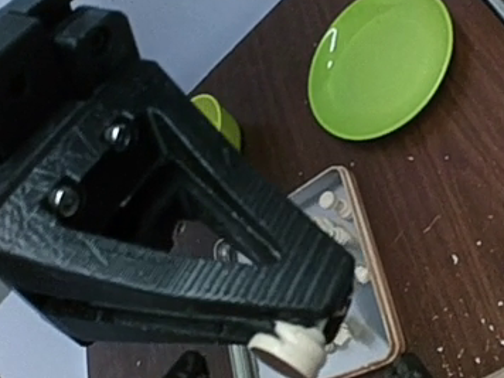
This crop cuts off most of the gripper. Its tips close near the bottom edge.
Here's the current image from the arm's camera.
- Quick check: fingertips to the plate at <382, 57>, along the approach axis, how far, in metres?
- 0.341 metres.
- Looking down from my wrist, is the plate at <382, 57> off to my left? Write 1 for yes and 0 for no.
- 0
